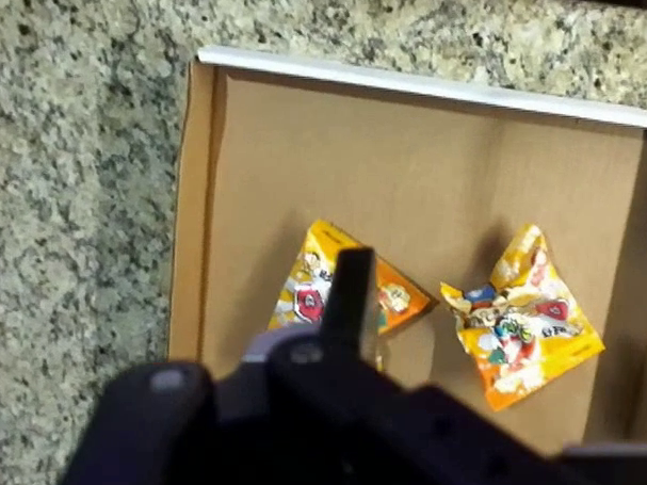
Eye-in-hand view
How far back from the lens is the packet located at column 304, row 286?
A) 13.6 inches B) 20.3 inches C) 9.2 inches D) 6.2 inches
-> B)
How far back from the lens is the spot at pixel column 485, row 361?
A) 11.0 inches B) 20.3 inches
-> B)
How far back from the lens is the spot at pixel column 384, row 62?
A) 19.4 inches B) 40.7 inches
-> A)
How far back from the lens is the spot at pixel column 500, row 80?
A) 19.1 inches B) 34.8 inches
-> A)
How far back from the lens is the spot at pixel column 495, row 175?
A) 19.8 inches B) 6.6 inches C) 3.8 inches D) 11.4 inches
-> A)
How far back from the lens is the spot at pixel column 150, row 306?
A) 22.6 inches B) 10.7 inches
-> A)
